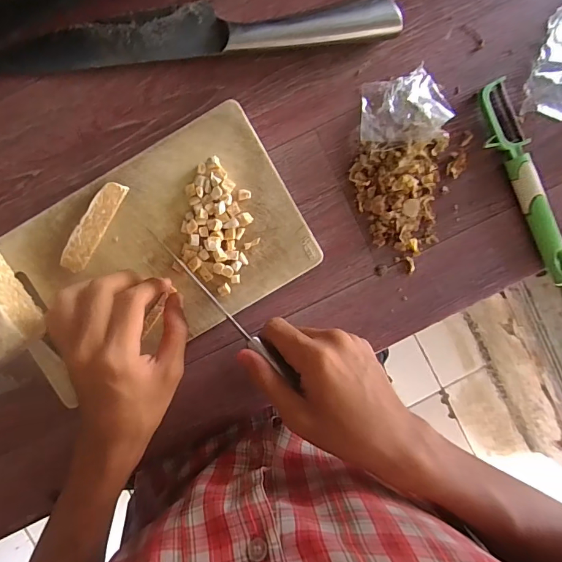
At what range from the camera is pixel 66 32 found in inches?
11.28

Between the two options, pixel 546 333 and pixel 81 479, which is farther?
pixel 546 333

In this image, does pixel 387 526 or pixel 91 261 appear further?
pixel 91 261

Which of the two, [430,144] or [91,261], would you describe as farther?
[430,144]

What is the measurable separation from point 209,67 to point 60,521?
0.374 meters

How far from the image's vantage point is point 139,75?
29.7 cm

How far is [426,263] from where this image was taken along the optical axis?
1.186 feet

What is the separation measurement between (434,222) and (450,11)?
0.168m

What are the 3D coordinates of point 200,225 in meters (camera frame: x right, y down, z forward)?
(-0.066, -0.043, 0.301)

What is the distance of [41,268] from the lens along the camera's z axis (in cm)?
28.7

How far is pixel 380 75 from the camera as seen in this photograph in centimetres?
33.5

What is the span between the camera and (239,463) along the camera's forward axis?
0.302 metres

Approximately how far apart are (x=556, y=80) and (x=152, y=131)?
32.5 centimetres

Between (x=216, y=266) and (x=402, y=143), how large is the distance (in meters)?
0.177

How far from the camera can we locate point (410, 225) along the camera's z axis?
0.348m

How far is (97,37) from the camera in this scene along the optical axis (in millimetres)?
288

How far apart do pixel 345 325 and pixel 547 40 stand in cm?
27.8

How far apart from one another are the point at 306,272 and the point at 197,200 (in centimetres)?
10.7

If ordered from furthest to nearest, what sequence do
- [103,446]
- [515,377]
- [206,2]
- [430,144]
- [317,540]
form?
1. [515,377]
2. [430,144]
3. [206,2]
4. [103,446]
5. [317,540]

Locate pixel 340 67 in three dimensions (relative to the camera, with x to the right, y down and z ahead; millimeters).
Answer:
(43, -173, 332)

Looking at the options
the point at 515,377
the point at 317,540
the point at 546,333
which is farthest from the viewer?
the point at 515,377

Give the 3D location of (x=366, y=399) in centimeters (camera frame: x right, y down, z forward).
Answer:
(5.1, 7.7, 27.1)

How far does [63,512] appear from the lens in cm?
27.9
